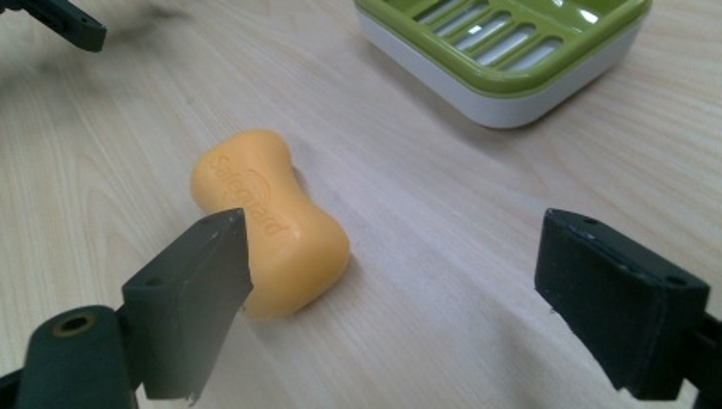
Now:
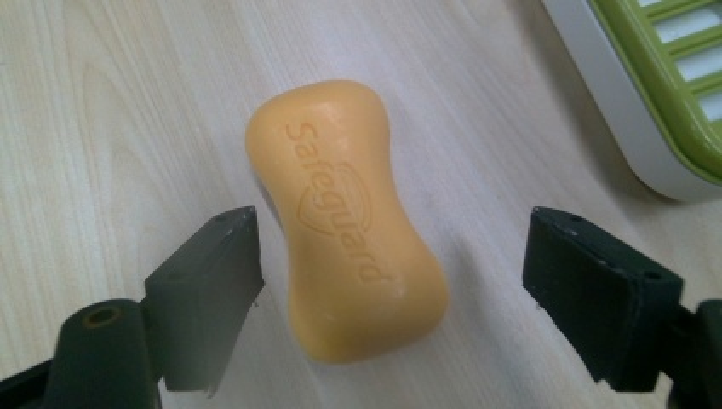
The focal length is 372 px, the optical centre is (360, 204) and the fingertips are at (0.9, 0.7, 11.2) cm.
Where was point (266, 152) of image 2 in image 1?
[199, 184]
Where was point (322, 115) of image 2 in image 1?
[232, 147]
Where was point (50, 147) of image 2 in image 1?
[63, 250]
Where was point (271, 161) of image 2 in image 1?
[202, 186]
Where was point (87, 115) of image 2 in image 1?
[90, 221]
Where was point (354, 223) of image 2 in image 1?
[258, 202]
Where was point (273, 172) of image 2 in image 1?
[204, 194]
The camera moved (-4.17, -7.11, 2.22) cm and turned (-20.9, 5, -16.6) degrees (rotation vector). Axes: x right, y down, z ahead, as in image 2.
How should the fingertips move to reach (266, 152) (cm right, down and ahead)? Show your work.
Match in image 1: (199, 184)
Lens distortion: small
With the camera's turn undone = (199, 184) rotated by (20.9, -5, 16.6) degrees = (173, -25)
Disparity in y = -25 - 152 = -177 px
Pixels from centre = -25 - 204 = -229 px
Depth = (focal length · move down - pixels from centre · move ahead) / disparity = (372 · (-7.11) - (-229) · 2.22) / (-177) = (-2644.92 - (-508.38)) / (-177) = -2136.54 / (-177) = 12.1 cm
Right of the camera = (x - centre x) · depth / focal length = (266 - 360) · 12.1 / 372 = -3.1 cm
Down from the camera = (y - centre y) · depth / focal length = (152 - 204) · 12.1 / 372 = -1.7 cm
From the fingertips = (right, down, depth) - fingertips = (-3.1, -1.7, 12.1) - (0.9, 0.7, 11.2) = (-4.0, -2.4, 0.9) cm
If I closed now, would that point be between the fingertips? no
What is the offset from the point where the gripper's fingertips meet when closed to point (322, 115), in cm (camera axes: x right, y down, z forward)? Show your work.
Match in image 1: (232, 147)
Lens distortion: small
With the camera's turn undone = (232, 147) rotated by (20.9, -5, 16.6) degrees = (219, -60)
Disparity in y = -60 - 115 = -175 px
Pixels from centre = -60 - 204 = -264 px
Depth = (focal length · move down - pixels from centre · move ahead) / disparity = (372 · (-7.11) - (-264) · 2.22) / (-175) = (-2644.92 - (-586.08)) / (-175) = -2058.84 / (-175) = 11.8 cm
Right of the camera = (x - centre x) · depth / focal length = (322 - 360) · 11.8 / 372 = -1.2 cm
Down from the camera = (y - centre y) · depth / focal length = (115 - 204) · 11.8 / 372 = -2.8 cm
From the fingertips = (right, down, depth) - fingertips = (-1.2, -2.8, 11.8) - (0.9, 0.7, 11.2) = (-2.1, -3.5, 0.6) cm
If I closed now, would that point be between the fingertips? no
